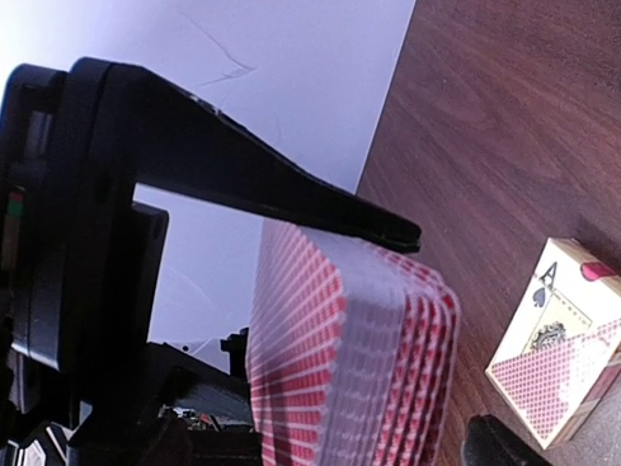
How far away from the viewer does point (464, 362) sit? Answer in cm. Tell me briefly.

Its depth is about 28.6 centimetres.

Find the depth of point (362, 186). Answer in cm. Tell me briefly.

It's roughly 48.9 centimetres from the lens.

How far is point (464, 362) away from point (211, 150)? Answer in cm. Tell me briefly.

They're about 26.4 centimetres apart.

